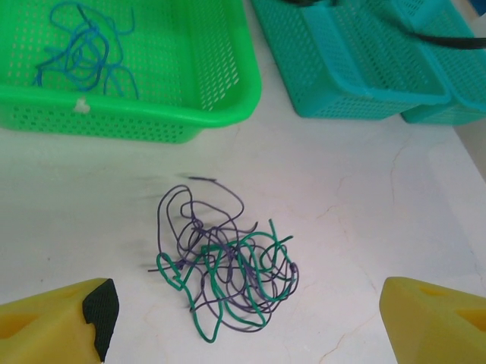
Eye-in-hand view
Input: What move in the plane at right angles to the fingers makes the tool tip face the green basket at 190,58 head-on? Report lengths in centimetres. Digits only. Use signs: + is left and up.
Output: 7.1, 4.9
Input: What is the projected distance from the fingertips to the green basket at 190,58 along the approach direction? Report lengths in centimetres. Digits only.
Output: 33.6
